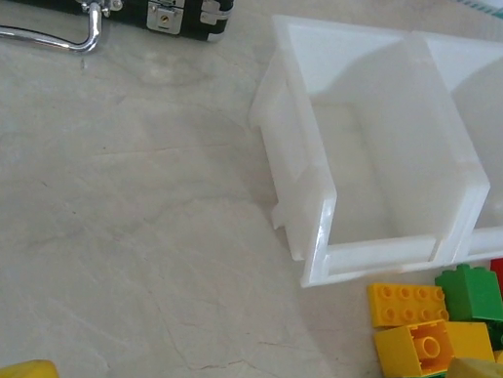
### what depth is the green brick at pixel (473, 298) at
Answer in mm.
approximately 283 mm

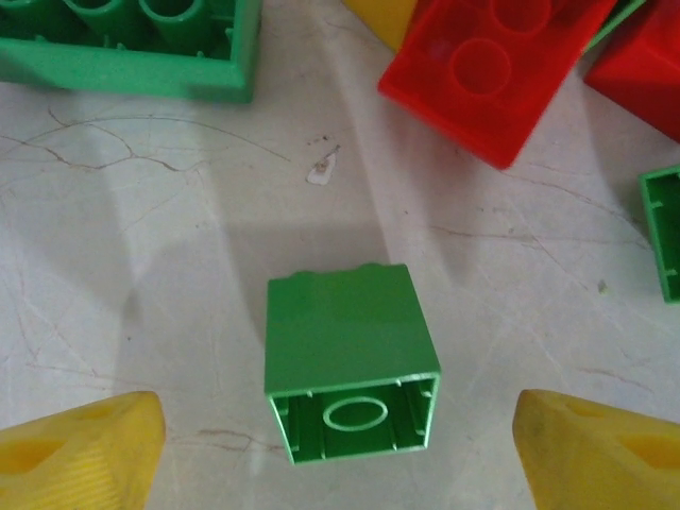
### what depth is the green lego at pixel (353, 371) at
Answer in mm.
approximately 75 mm

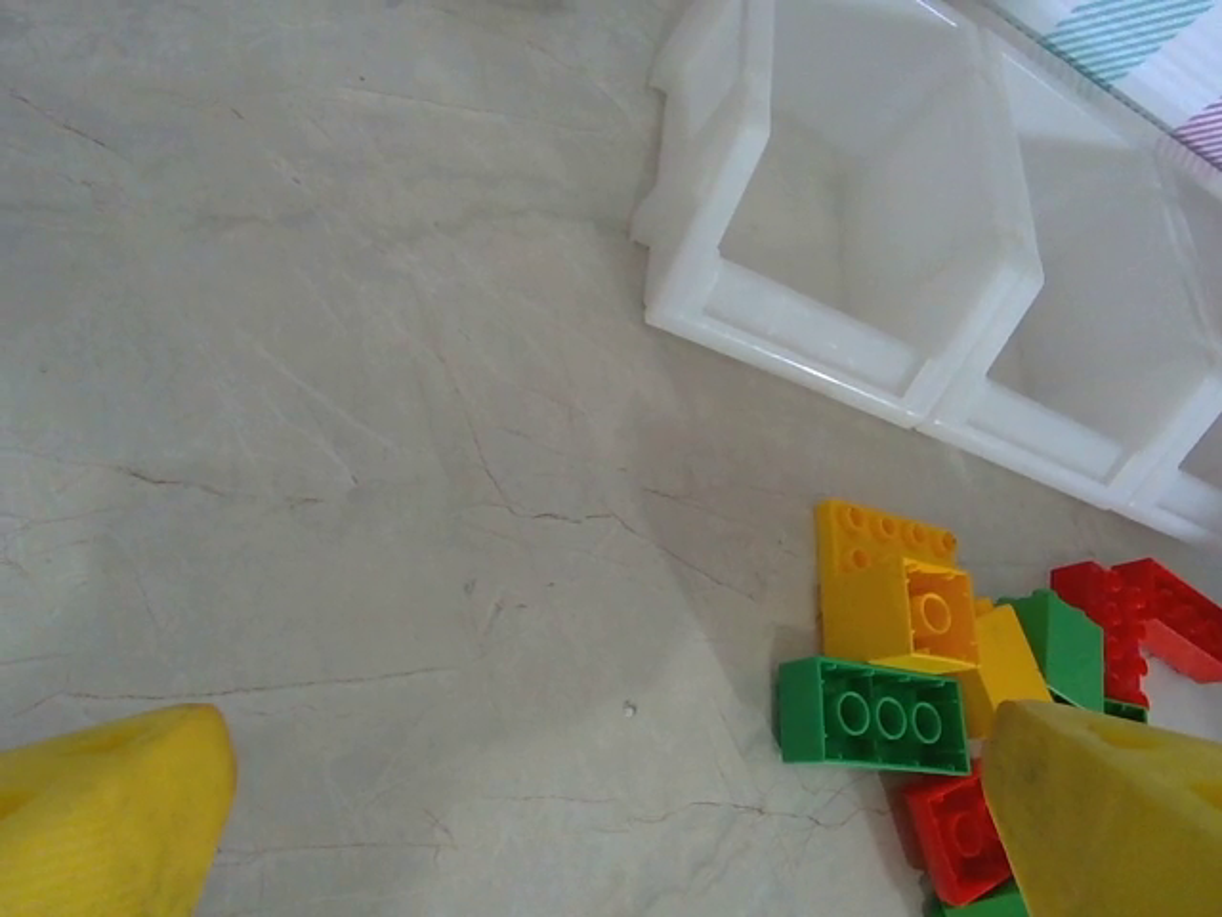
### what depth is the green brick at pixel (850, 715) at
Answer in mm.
approximately 240 mm

